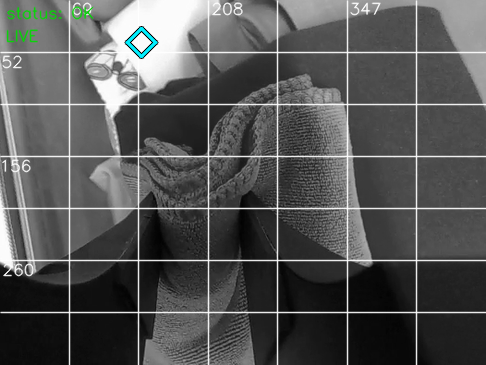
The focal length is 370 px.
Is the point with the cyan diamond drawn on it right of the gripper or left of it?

Left.

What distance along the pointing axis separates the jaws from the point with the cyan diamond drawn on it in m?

0.113 meters.

